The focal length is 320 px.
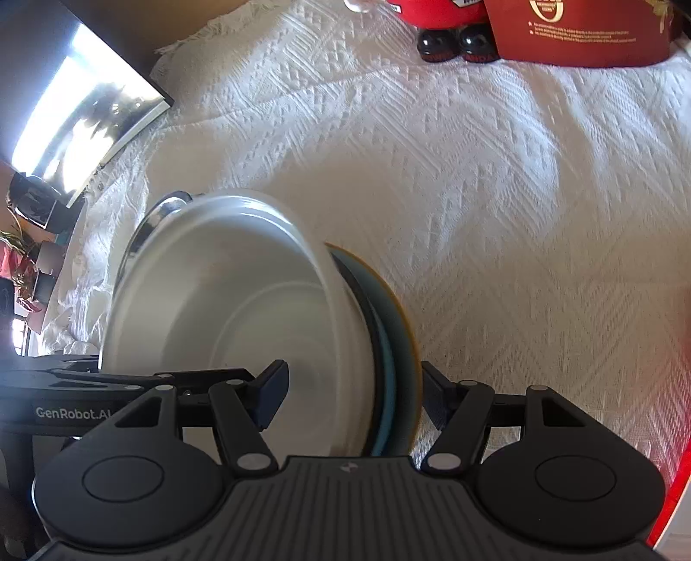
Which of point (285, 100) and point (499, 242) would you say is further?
point (285, 100)

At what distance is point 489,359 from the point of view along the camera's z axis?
0.163 metres

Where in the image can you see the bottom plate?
(404, 337)

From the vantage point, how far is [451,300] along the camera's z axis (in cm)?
18.4

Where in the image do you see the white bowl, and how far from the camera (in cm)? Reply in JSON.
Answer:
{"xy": [233, 311], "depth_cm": 15.6}

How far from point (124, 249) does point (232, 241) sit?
1.282 feet

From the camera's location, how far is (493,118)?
0.656ft

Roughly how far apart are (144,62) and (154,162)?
0.219m

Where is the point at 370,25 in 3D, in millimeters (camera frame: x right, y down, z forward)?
(23, -284, 258)

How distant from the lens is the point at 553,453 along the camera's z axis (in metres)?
0.051

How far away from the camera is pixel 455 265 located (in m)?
0.188

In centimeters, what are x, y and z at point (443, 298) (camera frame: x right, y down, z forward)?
(5.6, 0.5, 18.6)

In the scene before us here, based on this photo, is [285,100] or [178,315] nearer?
[178,315]

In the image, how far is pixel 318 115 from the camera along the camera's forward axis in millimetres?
293

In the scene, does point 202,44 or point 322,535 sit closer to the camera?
point 322,535

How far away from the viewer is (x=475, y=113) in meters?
0.208

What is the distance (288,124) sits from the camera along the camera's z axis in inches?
12.31
